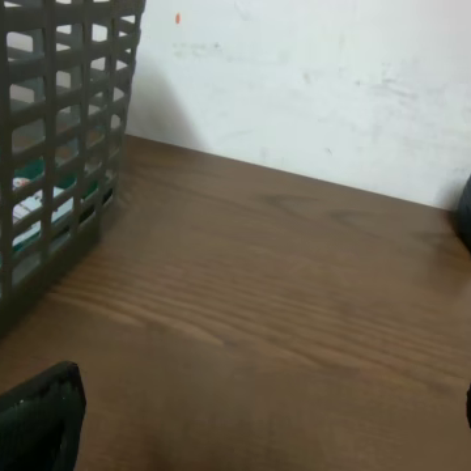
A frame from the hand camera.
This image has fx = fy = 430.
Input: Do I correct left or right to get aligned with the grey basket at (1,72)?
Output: left
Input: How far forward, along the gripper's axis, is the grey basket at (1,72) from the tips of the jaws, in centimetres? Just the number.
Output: 13.8
